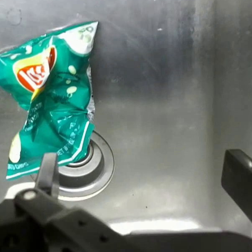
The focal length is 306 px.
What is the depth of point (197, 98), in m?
0.34
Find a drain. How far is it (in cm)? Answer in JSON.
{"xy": [93, 181], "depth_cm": 41.8}
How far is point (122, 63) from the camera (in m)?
0.33
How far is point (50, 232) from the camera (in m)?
0.09
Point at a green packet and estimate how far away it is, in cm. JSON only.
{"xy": [59, 94], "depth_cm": 30.0}
